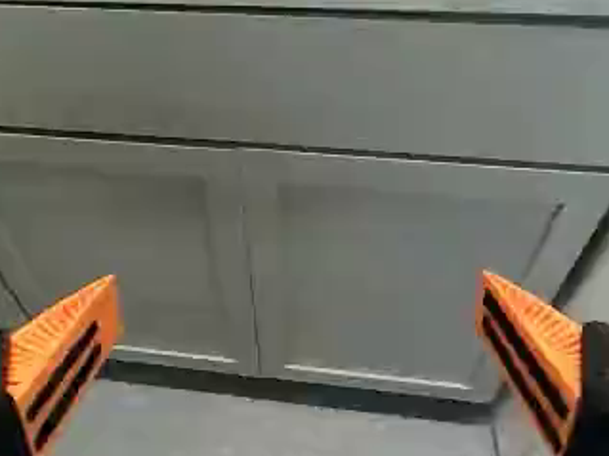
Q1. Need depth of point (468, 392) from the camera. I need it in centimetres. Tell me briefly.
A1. In camera coordinates, point (468, 392) has a depth of 86.6 cm.

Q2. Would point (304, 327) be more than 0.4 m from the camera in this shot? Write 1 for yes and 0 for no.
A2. 1

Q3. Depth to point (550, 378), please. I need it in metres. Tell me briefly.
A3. The distance between the lens and point (550, 378) is 0.134 m.

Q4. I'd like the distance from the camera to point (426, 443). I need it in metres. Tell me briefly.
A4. In camera coordinates, point (426, 443) has a depth of 0.901 m.

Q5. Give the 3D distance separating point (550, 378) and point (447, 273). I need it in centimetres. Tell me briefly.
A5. The straight-line distance between point (550, 378) and point (447, 273) is 54.2 cm.

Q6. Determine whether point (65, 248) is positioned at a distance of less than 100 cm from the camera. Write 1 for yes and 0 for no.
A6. 1

